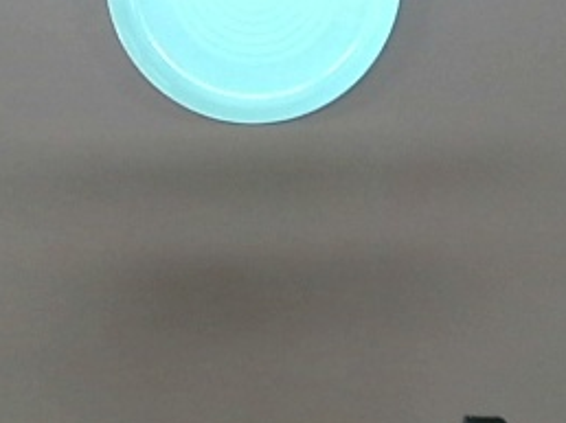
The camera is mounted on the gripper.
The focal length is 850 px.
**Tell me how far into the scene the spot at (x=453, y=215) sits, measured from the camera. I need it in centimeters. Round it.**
Depth: 57 cm.

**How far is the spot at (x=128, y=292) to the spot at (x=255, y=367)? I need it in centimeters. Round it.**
I'd say 10 cm.

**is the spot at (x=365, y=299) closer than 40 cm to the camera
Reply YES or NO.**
NO

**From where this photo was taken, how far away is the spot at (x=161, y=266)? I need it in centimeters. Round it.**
Maybe 58 cm.

